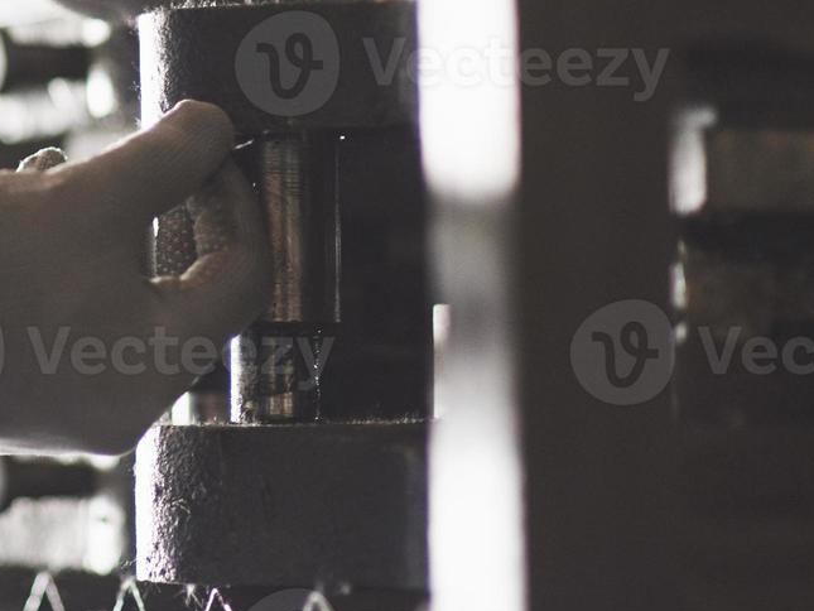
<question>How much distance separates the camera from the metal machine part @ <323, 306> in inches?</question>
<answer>approx. 42.0 inches</answer>
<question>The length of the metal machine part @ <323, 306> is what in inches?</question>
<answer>approx. 8.3 inches</answer>
